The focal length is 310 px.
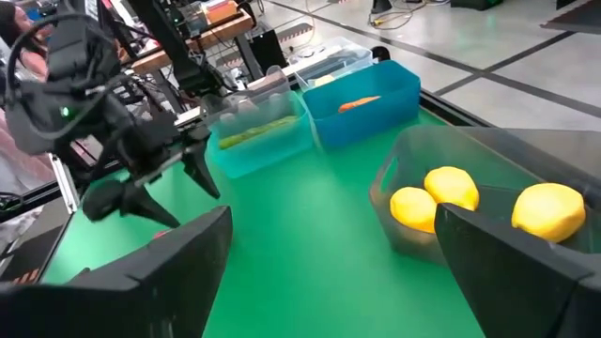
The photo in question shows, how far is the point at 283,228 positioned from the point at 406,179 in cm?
17.9

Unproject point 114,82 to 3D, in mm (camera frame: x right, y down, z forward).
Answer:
(-236, -112, 388)

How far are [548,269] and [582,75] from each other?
253.7 centimetres

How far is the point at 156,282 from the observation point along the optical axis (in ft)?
0.212

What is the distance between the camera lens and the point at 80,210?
0.712 m

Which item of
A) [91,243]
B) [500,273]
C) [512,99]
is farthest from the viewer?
[512,99]

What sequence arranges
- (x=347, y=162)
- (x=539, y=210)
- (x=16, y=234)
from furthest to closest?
(x=16, y=234) > (x=347, y=162) > (x=539, y=210)

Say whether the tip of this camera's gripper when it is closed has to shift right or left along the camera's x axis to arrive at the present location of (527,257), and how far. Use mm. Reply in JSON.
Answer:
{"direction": "right", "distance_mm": 39}

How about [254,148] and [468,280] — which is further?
[254,148]

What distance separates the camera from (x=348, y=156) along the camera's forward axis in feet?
1.690

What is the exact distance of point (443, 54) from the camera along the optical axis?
2.610 metres

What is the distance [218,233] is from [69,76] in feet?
1.257

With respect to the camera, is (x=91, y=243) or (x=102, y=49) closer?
(x=102, y=49)

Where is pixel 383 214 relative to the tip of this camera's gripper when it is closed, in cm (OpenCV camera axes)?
(7.7, 2.8, 21.5)

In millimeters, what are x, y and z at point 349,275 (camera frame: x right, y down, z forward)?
(56, 119, 348)

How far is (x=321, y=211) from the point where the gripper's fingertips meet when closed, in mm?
331

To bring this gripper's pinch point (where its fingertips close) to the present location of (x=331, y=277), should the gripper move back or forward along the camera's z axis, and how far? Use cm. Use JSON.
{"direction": "forward", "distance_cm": 24.5}

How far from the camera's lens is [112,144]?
1.231 ft

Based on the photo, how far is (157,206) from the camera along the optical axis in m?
0.377

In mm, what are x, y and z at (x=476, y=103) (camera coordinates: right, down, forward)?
(1138, -431, 1978)

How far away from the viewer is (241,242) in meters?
0.440

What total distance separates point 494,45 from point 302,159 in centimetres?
267.0

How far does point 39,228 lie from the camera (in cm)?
307.3

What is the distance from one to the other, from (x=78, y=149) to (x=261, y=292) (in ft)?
2.472

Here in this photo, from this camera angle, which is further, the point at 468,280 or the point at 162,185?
the point at 162,185

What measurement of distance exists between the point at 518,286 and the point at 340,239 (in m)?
0.326

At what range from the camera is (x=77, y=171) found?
2.679 ft
